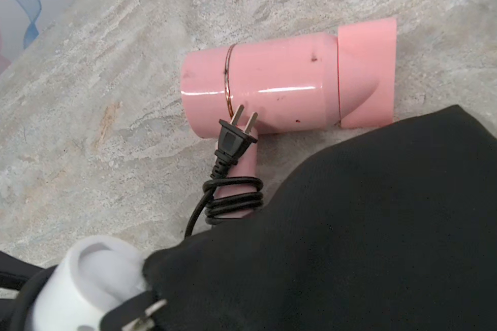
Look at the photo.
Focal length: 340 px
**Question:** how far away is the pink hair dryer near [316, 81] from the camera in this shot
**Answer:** About 220mm

